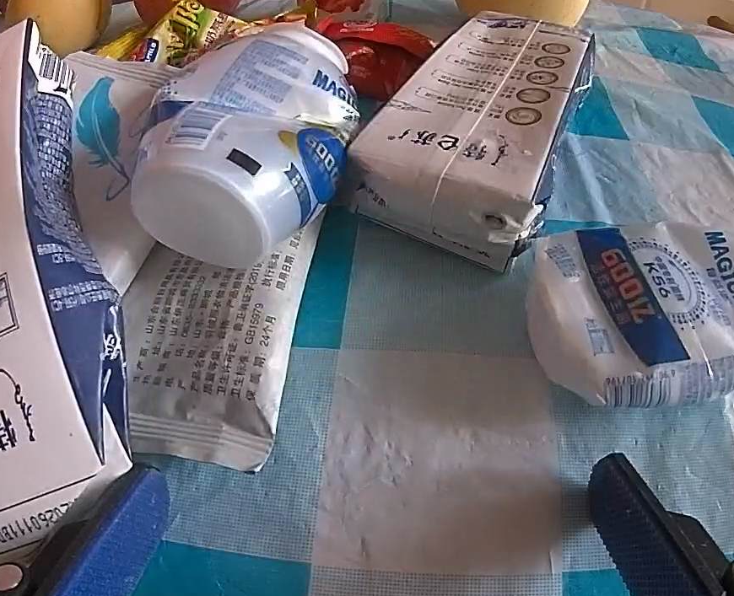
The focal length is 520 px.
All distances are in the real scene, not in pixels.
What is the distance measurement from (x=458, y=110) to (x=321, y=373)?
0.09 meters

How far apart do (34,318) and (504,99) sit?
15.0 cm

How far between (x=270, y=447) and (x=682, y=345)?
0.336 ft

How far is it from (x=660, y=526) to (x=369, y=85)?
204 millimetres

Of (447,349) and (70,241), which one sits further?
(447,349)

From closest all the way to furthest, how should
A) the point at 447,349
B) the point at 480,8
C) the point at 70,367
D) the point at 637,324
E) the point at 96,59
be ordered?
the point at 70,367
the point at 637,324
the point at 447,349
the point at 96,59
the point at 480,8

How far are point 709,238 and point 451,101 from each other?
3.67 inches

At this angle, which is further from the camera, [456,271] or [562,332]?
[456,271]

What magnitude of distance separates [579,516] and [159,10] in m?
0.34

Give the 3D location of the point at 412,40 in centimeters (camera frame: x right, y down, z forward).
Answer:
(2.1, -12.0, 21.7)

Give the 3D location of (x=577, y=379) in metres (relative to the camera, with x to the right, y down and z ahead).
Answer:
(0.050, 0.019, 0.114)

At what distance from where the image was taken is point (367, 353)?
138 mm

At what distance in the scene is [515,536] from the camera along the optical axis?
10.5 centimetres

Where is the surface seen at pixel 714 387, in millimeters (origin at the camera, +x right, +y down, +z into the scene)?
(87, 22, 107)

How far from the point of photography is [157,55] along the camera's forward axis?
0.20m

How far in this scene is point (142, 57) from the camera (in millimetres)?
191

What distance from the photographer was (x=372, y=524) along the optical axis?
0.11m

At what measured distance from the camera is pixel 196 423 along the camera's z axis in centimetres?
11.6

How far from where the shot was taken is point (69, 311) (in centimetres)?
9.5

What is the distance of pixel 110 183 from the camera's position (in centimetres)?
13.6

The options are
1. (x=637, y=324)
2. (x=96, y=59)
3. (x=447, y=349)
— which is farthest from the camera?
(x=96, y=59)

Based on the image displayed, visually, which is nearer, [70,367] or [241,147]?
[70,367]

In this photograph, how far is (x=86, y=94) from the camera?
0.15m
